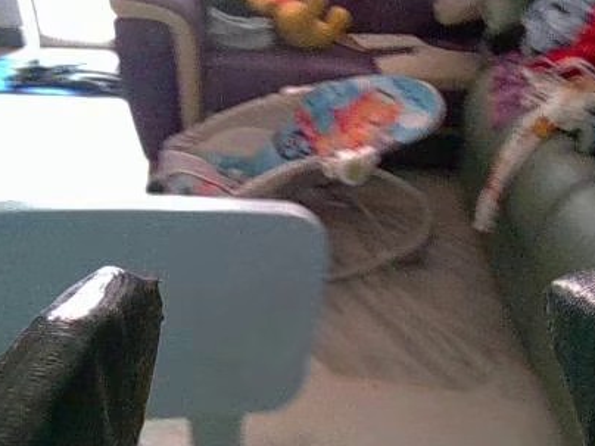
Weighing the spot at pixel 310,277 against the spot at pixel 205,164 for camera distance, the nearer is the spot at pixel 310,277.
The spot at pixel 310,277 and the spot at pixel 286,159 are 1.063 meters apart.
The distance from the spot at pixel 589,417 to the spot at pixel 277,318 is 0.412 meters.
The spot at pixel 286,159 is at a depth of 1.526 meters.
